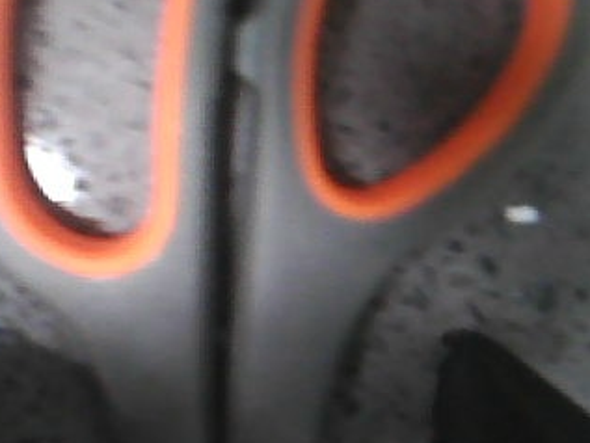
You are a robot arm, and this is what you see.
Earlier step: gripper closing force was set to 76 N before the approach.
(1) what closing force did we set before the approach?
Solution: 76 N
(2) Estimate the distance between the camera and the scissors at 248,166. In cm, please. A rough figure will do. Digits only.
Solution: 12
(3) If I'm looking through this camera, how far away is point 492,133? In cm, please. A rough figure will do. Digits only.
Solution: 11
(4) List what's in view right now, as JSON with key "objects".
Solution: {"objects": ["scissors", "speckled surface", "black gripper fingertip"]}
(5) Determine the distance from point 520,114 to the scissors at 248,166. In cm, please. A rough figure will do. Digits only.
Solution: 3
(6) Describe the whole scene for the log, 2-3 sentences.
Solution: A close-up, blurry view of grey scissor handles with orange-lined finger loops, lying on a speckled grey surface. A dark shape, likely a gripper finger, pokes in at the lower right, and there's a small white spot on the surface at the right.
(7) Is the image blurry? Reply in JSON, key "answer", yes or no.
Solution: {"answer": "yes"}
